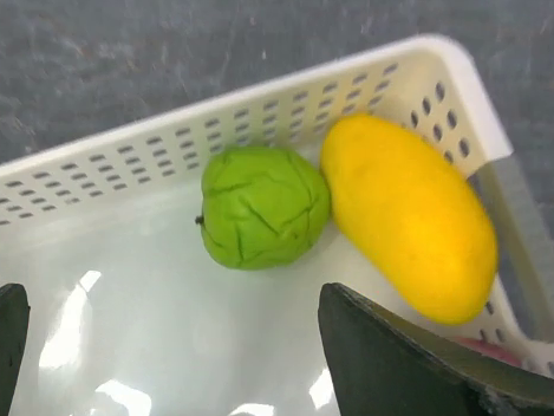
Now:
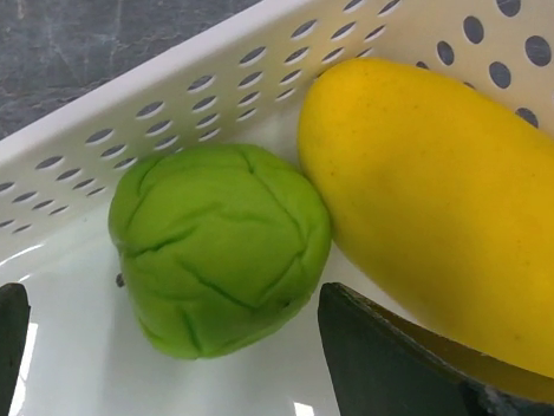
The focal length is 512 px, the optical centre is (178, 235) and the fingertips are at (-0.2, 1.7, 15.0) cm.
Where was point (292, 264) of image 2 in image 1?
[303, 213]
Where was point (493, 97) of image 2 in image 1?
[433, 144]
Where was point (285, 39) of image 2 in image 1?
[318, 92]
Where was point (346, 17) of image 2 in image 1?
[355, 87]
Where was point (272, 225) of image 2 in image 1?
[295, 190]
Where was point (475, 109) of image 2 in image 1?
[411, 145]
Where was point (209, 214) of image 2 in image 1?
[262, 177]
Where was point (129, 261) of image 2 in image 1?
[211, 198]
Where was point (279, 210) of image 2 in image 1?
[301, 183]
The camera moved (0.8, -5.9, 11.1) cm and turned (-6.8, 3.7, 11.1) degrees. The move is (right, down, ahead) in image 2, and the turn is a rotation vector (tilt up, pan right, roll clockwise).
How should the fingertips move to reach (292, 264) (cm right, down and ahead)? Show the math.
In image 1: (303, 213)
Lens distortion: small
With the camera's turn undone = (303, 213) rotated by (6.8, -3.7, -11.1) degrees = (258, 132)
Parallax in y = 132 - 264 = -132 px
Pixels from centre = 132 - 235 = -103 px
Depth = (focal length * move down - pixels from centre * move ahead) / parallax = (512 * (-5.9) - (-103) * 11.1) / (-132) = (-3020.8 - (-1143.3)) / (-132) = -1877.5 / (-132) = 14.2 cm
Right of the camera = (x - centre x) * depth / focal length = (292 - 178) * 14.2 / 512 = 3.2 cm
Down from the camera = (y - centre y) * depth / focal length = (264 - 235) * 14.2 / 512 = 0.8 cm
Offset = (right, down, depth) - fingertips = (3.2, 0.8, 14.2) - (-0.2, 1.7, 15.0) = (3.4, -0.9, -0.8) cm
Would the fingertips close on that exact spot? maybe
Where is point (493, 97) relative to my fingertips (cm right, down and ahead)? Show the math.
In image 1: (433, 144)
Lens distortion: small
With the camera's turn undone = (433, 144) rotated by (6.8, -3.7, -11.1) degrees = (373, 38)
Parallax in x = 373 - 493 = -120 px
Pixels from centre = 373 - 178 = 195 px
Depth = (focal length * move right - pixels from centre * move ahead) / parallax = (512 * 0.8 - 195 * 11.1) / (-120) = (409.6 - 2164.5) / (-120) = -1754.9 / (-120) = 14.6 cm
Right of the camera = (x - centre x) * depth / focal length = (493 - 178) * 14.6 / 512 = 9.0 cm
Down from the camera = (y - centre y) * depth / focal length = (97 - 235) * 14.6 / 512 = -3.9 cm
Offset = (right, down, depth) - fingertips = (9.0, -3.9, 14.6) - (-0.2, 1.7, 15.0) = (9.2, -5.6, -0.4) cm
Would the fingertips close on that exact spot? no
